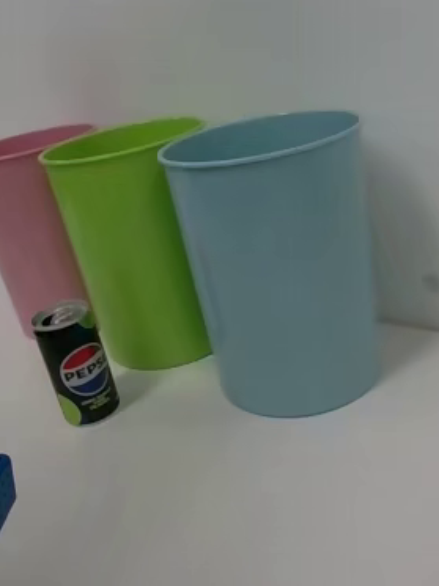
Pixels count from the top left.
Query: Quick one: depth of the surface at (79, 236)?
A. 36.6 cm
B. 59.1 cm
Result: B
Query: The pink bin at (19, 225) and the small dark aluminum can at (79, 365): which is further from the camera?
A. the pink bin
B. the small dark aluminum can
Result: A
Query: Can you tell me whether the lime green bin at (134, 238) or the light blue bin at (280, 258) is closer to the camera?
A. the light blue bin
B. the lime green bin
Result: A
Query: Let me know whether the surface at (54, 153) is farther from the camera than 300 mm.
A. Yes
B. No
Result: A
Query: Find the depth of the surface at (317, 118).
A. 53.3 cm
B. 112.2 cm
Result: A
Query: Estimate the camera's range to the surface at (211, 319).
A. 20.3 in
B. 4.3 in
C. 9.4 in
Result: A
